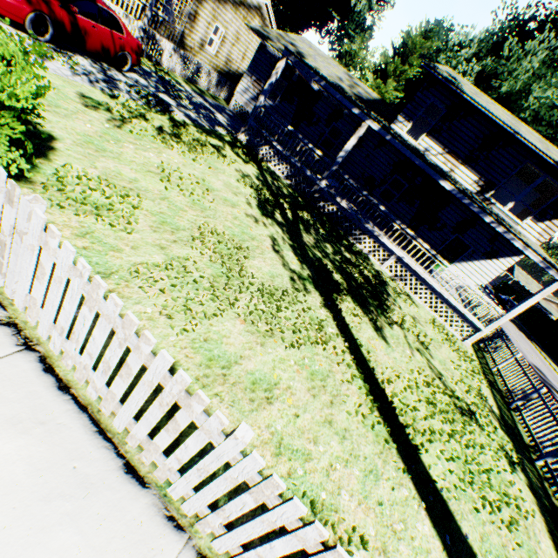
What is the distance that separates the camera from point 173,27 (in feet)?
54.6

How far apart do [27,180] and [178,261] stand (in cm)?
239

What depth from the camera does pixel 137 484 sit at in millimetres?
2375

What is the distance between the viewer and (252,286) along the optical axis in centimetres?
573

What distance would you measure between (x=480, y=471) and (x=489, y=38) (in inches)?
1529

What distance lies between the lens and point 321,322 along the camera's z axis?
627 cm

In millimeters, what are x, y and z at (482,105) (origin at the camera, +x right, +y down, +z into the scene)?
(9725, -8268, 13328)

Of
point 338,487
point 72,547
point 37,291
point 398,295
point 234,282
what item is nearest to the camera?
point 72,547

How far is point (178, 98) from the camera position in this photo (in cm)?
1305

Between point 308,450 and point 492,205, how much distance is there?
672 inches

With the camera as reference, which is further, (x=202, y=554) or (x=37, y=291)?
(x=37, y=291)

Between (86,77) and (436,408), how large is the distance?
520 inches

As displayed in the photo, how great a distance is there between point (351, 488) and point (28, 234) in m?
4.68

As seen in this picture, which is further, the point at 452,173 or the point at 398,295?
the point at 452,173

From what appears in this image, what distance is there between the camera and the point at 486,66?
89.5 feet

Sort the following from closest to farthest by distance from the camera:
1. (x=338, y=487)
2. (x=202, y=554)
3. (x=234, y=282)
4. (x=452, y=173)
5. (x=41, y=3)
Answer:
(x=202, y=554) < (x=338, y=487) < (x=234, y=282) < (x=41, y=3) < (x=452, y=173)

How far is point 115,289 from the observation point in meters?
3.72

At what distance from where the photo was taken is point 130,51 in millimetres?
10398

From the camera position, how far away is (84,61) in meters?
9.08

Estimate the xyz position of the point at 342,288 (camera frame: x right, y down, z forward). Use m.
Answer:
(1.95, 0.28, 8.62)

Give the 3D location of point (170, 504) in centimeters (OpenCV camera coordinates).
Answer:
(-94, 195, 241)

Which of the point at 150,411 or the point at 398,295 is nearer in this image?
the point at 150,411

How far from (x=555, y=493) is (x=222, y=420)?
10.2m
